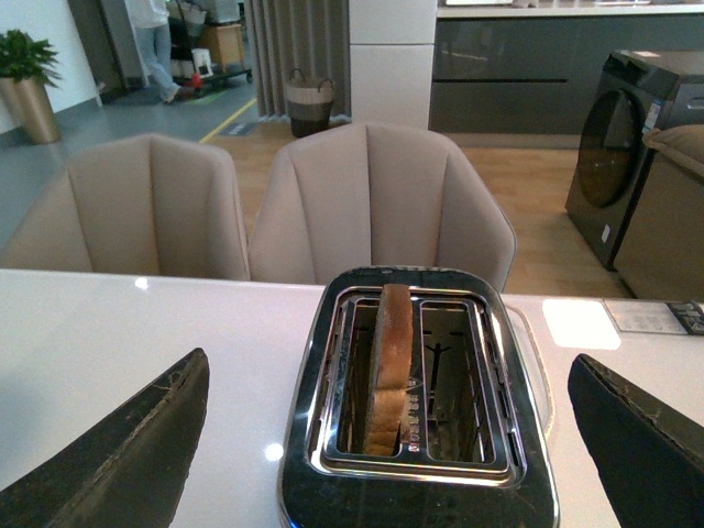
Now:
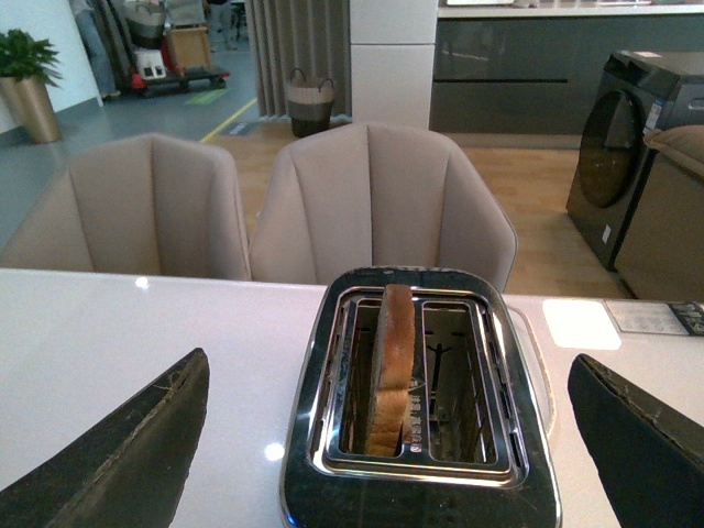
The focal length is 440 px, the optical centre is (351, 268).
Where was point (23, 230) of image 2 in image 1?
[22, 230]
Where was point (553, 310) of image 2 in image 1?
[553, 310]
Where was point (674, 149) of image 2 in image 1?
[673, 148]
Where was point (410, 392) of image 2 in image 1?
[408, 391]
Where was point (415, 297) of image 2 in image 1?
[413, 297]
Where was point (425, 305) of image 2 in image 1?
[423, 304]
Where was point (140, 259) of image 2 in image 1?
[139, 259]
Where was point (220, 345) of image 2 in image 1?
[220, 345]
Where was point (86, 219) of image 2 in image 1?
[85, 219]
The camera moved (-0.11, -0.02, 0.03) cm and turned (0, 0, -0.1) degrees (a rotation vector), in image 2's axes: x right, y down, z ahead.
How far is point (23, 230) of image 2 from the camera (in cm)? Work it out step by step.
Same point in image 1: (22, 230)
Lens distortion: small
Without the rotation = (22, 230) rotated by (0, 0, 0.1) degrees = (22, 229)
Parallax in x = 22 - 23 = -1 px, too small to triangulate
Estimated depth ≈ 81.7 cm
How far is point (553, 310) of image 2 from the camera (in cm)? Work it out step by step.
Same point in image 1: (553, 310)
Lens distortion: small
Without the rotation = (553, 310) rotated by (0, 0, 0.1) degrees = (553, 310)
Parallax in x = 553 - 553 = 0 px, too small to triangulate
Estimated depth ≈ 65.3 cm
